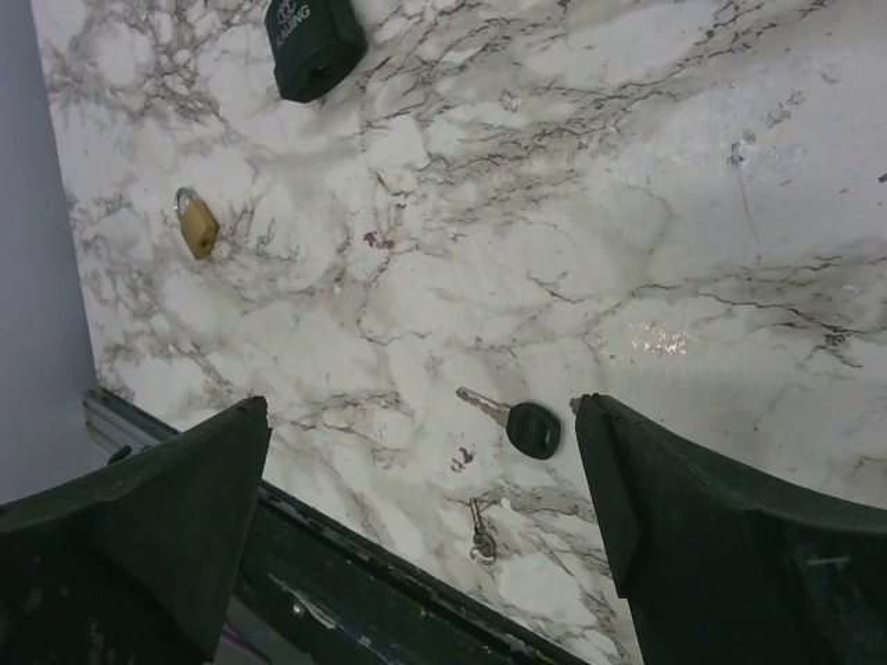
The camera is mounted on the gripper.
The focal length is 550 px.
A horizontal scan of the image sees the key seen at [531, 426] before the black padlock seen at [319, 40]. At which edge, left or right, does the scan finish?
Left

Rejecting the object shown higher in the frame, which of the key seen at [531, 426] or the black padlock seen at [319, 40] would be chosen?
The key

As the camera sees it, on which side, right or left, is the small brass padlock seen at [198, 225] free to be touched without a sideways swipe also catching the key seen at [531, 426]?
Left

